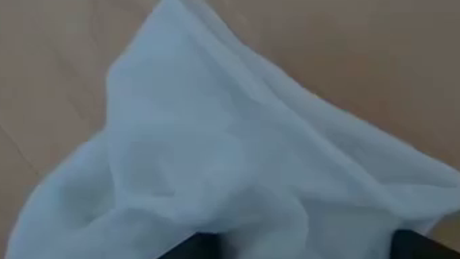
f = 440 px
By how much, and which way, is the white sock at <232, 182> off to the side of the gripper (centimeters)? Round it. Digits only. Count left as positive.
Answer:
2
